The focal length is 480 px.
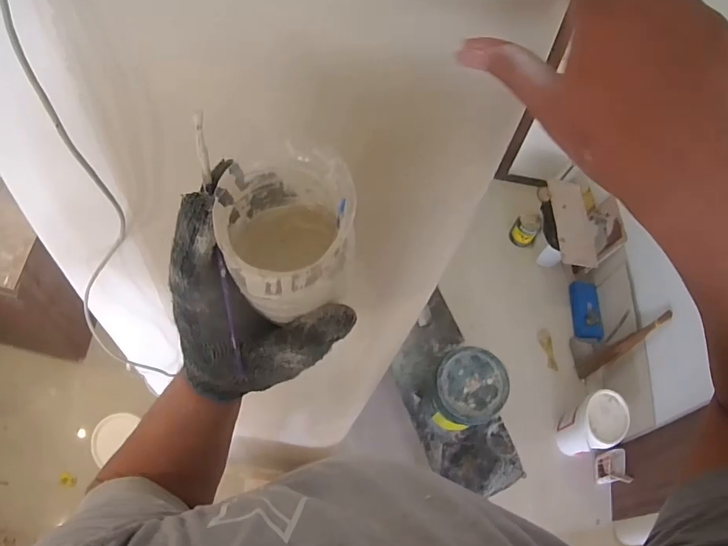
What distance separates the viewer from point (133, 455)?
1.201ft

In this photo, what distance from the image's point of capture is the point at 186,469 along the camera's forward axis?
1.229 feet

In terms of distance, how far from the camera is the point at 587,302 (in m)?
2.598

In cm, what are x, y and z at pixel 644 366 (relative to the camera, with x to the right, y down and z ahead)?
(138.7, 47.4, 204.1)

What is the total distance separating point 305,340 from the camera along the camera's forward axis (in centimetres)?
28.8

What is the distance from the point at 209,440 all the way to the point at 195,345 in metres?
0.123

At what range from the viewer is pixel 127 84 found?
312 mm

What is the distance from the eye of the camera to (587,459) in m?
2.096

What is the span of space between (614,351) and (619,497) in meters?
0.772

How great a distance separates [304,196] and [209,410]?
0.607 feet

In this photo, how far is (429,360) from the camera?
1991 mm

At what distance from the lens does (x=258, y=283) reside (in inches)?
10.12

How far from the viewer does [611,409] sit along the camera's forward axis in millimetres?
2023

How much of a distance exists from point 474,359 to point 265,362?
5.129 feet

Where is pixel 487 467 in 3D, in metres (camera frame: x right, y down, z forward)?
(0.519, 0.791, 1.810)

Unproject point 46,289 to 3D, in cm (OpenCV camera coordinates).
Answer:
(-126.3, 8.7, 162.4)

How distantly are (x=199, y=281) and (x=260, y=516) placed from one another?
0.524 feet
